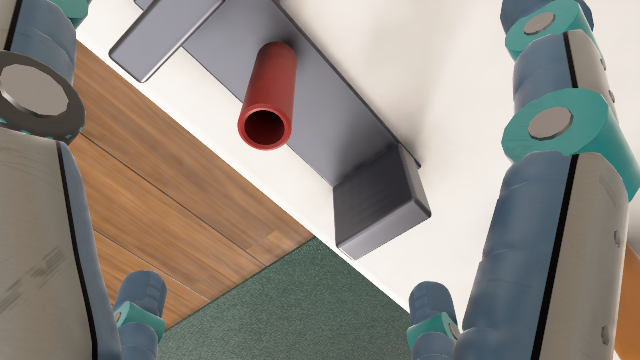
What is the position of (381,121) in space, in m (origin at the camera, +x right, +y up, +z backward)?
(0.040, 0.038, -0.281)

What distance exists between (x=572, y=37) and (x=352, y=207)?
209 millimetres

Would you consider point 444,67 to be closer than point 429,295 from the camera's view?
No

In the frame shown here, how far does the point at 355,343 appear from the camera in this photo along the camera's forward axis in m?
1.684

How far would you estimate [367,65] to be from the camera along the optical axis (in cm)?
26.1

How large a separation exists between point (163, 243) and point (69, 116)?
139.3cm

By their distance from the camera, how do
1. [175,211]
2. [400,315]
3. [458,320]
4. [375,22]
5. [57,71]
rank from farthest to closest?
[400,315] → [175,211] → [458,320] → [375,22] → [57,71]

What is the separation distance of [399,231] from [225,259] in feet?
4.023

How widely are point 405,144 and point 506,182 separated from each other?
0.237m

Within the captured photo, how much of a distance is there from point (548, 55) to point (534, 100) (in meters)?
0.011

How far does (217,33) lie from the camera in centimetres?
24.5

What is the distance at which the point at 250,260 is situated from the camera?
141.0cm

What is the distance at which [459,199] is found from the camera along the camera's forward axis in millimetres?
326

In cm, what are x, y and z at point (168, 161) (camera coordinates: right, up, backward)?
(-41.4, 5.1, -117.0)

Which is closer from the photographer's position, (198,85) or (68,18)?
(68,18)

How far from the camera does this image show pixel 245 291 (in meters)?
1.486

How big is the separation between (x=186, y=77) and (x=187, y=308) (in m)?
1.455

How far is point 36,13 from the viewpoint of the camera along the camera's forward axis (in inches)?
2.67

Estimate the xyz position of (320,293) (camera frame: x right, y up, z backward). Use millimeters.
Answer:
(2, -397, -1497)

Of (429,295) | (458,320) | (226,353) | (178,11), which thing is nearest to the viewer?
(429,295)

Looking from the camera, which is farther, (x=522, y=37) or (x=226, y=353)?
(x=226, y=353)

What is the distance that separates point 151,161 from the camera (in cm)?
117.0

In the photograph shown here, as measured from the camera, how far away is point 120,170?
1.187 metres
